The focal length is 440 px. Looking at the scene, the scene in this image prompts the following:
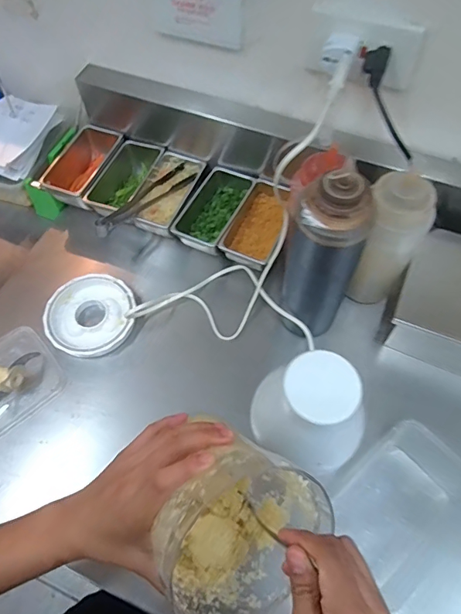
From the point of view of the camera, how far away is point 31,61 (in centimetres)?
68.3

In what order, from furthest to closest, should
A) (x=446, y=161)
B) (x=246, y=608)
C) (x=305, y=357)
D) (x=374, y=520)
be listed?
(x=446, y=161) → (x=374, y=520) → (x=305, y=357) → (x=246, y=608)

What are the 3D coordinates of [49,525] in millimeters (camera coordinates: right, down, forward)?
(-146, 176, 355)

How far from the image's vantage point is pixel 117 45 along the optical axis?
0.620 meters

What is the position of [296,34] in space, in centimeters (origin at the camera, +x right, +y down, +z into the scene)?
(7.6, -31.2, 50.5)

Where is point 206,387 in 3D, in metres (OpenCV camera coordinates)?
(-0.033, 0.108, 0.595)

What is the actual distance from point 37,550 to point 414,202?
47.5 cm

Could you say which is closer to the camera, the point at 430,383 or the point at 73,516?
the point at 73,516

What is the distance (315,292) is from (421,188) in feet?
0.521

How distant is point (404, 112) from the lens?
0.535 m

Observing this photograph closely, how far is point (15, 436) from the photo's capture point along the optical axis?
560 mm

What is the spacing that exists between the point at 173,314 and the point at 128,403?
0.136 metres

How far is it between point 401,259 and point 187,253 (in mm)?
310

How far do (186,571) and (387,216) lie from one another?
0.404 meters

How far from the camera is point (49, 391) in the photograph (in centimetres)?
58.3

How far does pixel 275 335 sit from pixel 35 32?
1.847ft

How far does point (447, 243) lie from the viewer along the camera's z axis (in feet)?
1.989

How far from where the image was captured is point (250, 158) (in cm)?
67.3

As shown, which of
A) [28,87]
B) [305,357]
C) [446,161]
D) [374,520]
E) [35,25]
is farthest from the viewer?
[28,87]

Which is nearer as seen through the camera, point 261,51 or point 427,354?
point 261,51

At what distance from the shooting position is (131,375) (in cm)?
60.2

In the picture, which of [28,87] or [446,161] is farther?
[28,87]

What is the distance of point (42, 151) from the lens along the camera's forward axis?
0.728 metres
